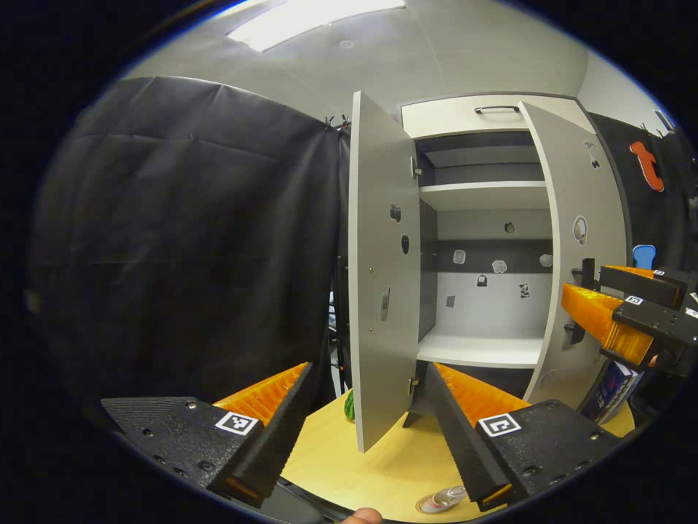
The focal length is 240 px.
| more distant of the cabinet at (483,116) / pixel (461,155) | Pixel (461,155) |
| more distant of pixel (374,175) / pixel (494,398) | Pixel (374,175) |
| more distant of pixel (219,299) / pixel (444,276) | Pixel (444,276) |
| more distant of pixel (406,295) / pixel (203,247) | Pixel (203,247) |
